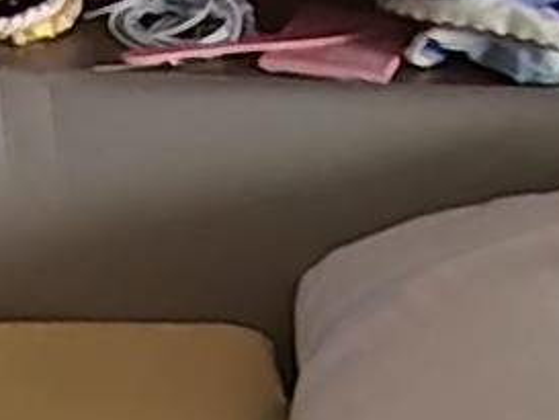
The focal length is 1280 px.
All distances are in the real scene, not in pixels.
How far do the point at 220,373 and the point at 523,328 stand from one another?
0.20 m

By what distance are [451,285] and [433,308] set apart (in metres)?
0.02

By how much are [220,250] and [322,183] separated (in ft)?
0.21

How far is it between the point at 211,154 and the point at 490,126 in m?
0.14

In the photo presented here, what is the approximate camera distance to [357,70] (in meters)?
0.65

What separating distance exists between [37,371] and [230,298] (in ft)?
0.36

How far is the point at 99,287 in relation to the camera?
66.0cm

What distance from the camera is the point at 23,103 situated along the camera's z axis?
24.86 inches

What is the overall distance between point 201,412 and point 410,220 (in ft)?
0.46

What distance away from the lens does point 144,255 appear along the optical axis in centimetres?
65.6

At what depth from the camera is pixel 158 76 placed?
634 mm

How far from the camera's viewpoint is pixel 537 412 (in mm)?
450

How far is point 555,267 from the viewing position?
510 mm

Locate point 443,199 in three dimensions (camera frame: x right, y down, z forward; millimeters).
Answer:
(79, -5, 632)

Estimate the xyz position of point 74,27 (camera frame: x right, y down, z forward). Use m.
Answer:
(-0.109, -0.097, 0.680)

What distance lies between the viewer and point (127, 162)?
643mm

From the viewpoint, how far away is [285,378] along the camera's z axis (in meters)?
0.65

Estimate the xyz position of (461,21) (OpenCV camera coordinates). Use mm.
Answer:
(88, -92, 643)
